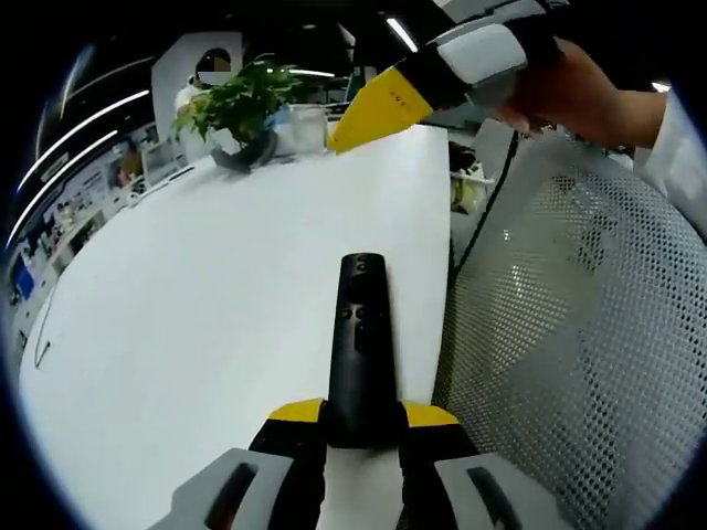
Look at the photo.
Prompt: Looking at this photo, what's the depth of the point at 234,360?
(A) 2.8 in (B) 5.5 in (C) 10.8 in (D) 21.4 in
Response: (B) 5.5 in

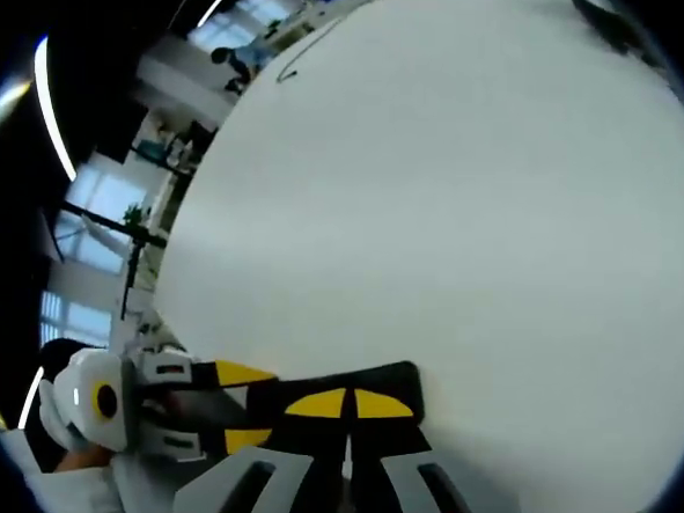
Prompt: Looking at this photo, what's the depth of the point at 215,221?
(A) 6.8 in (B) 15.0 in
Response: (B) 15.0 in

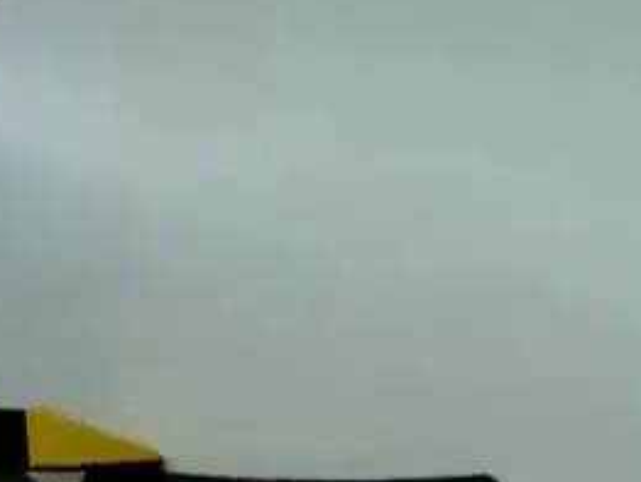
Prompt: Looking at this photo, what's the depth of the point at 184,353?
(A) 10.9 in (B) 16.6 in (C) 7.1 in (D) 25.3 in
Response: (C) 7.1 in

